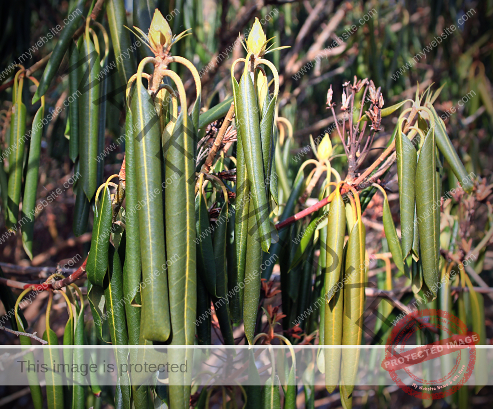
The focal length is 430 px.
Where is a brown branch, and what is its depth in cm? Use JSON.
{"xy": [218, 139], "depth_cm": 23.6}
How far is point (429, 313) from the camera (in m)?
0.389
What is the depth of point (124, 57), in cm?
27.9
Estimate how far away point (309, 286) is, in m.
0.318
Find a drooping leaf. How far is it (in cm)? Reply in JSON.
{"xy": [150, 218], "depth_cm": 18.9}
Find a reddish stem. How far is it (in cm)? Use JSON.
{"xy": [305, 211], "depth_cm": 26.8}
